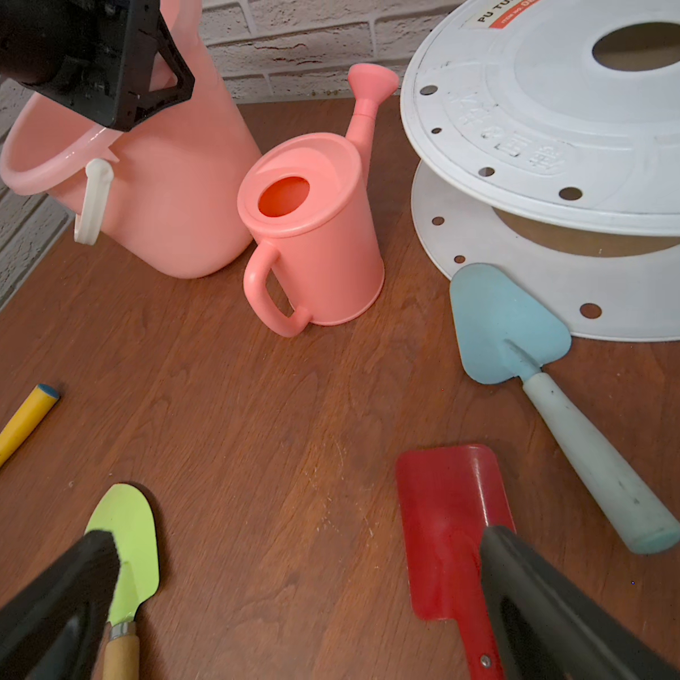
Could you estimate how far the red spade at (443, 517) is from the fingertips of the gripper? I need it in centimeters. ~17.6 cm
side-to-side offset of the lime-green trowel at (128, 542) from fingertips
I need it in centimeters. 14.1 cm left
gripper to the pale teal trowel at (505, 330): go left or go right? Right
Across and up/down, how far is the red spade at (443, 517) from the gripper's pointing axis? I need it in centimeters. 8.7 cm right, then 11.3 cm down
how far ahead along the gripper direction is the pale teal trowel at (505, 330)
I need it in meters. ~0.192 m
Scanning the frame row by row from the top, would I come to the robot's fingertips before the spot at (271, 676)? Yes
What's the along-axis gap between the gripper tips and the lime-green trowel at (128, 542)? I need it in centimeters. ~14.3 cm
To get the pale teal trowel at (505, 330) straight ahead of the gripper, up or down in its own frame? Down
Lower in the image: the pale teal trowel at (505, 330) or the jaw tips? The jaw tips
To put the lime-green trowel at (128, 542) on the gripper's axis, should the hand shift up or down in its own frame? Down
